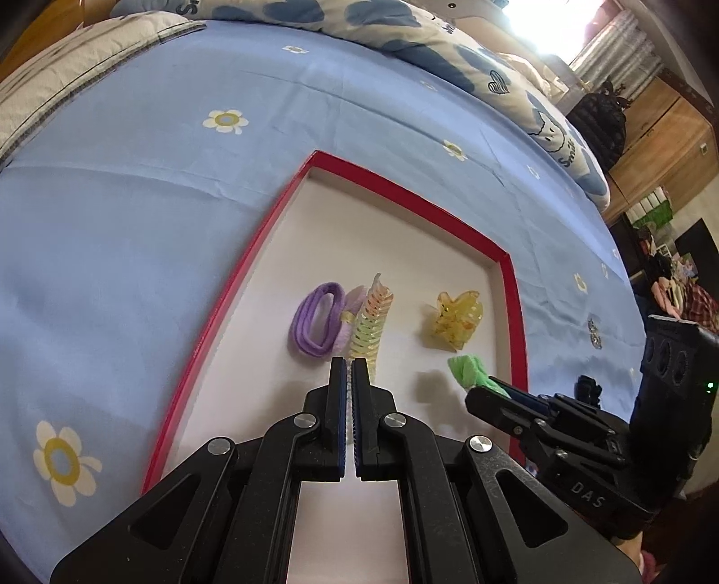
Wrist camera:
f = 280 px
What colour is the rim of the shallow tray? The rim of the tray is red.
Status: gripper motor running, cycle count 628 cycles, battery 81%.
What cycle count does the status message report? The reported cycle count is 628 cycles.
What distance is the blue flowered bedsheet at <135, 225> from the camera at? Approx. 14.3 cm.
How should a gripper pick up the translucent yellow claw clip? Grip it gently across its body, without squeezing hard enough to crack it or snagging its teeth.
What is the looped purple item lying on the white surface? A hair tie
